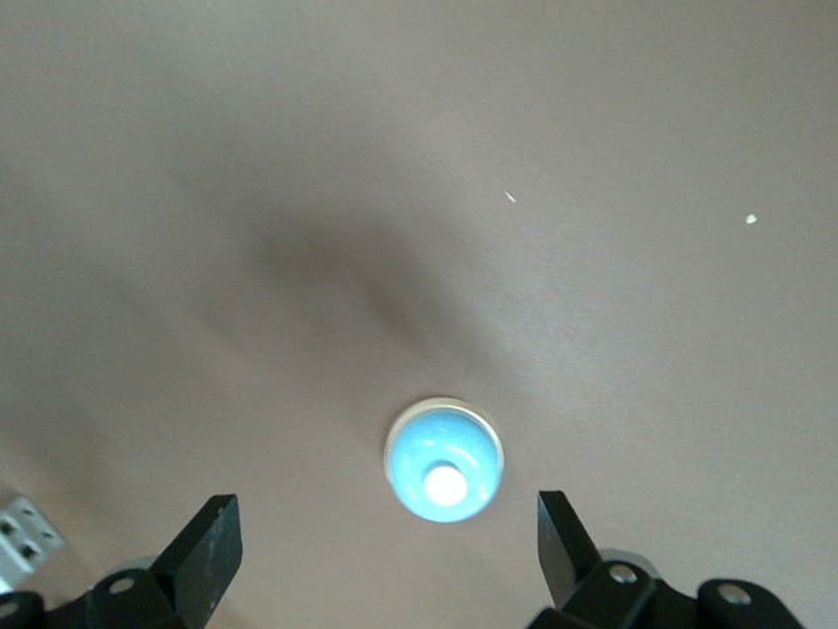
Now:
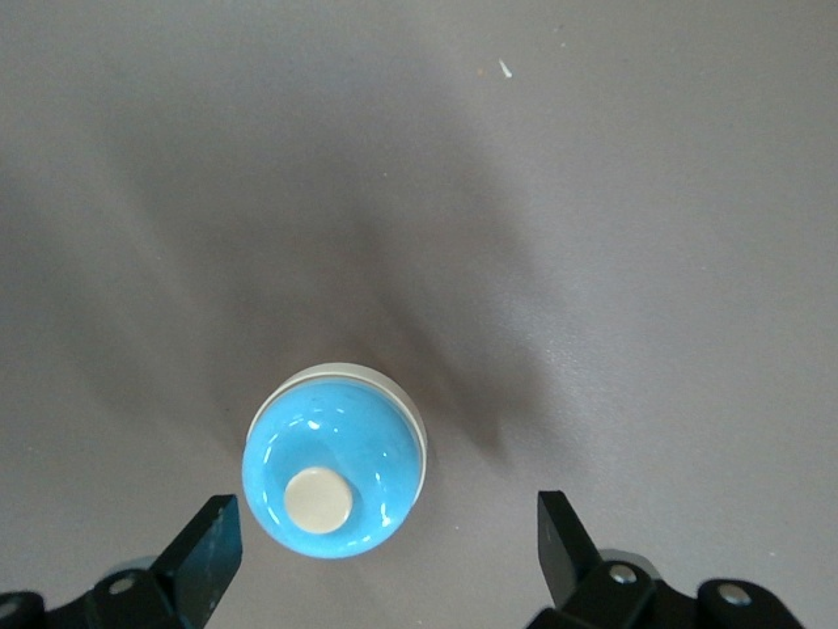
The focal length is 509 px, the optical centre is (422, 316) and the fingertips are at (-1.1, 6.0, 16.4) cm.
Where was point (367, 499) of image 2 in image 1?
[472, 481]
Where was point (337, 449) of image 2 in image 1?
[449, 453]
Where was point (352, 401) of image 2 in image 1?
[448, 422]
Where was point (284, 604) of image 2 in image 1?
[422, 561]
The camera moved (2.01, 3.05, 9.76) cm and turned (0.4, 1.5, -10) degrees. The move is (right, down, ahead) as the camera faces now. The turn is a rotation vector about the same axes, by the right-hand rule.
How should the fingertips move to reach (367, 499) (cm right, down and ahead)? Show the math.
Same point in image 1: (472, 481)
Lens distortion: small
Without the rotation = (472, 481) rotated by (-0.4, -1.5, 10) degrees = (429, 490)
Parallax in x = 429 - 367 = 62 px
Pixels from centre = 429 - 422 = 7 px
Depth = (focal length * move right - pixels from centre * move ahead) / parallax = (509 * 2.01 - 7 * 9.76) / 62 = (1023.09 - 68.32) / 62 = 954.77 / 62 = 15.4 cm
Right of the camera = (x - centre x) * depth / focal length = (367 - 422) * 15.4 / 509 = -1.7 cm
Down from the camera = (y - centre y) * depth / focal length = (499 - 316) * 15.4 / 509 = 5.5 cm
Offset = (right, down, depth) - fingertips = (-1.7, 5.5, 15.4) - (-1.1, 6.0, 16.4) = (-0.6, -0.5, -1.0) cm
Would the fingertips close on that exact spot? yes
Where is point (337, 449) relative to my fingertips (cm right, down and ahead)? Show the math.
Same point in image 1: (449, 453)
Lens distortion: small
Without the rotation = (449, 453) rotated by (-0.4, -1.5, 10) degrees = (411, 458)
Parallax in x = 411 - 337 = 74 px
Pixels from centre = 411 - 422 = -11 px
Depth = (focal length * move right - pixels from centre * move ahead) / parallax = (509 * 2.01 - (-11) * 9.76) / 74 = (1023.09 - (-107.36)) / 74 = 1130.45 / 74 = 15.3 cm
Right of the camera = (x - centre x) * depth / focal length = (337 - 422) * 15.3 / 509 = -2.6 cm
Down from the camera = (y - centre y) * depth / focal length = (449 - 316) * 15.3 / 509 = 4.0 cm
Offset = (right, down, depth) - fingertips = (-2.6, 4.0, 15.3) - (-1.1, 6.0, 16.4) = (-1.5, -2.0, -1.1) cm
Would the fingertips close on that exact spot? no
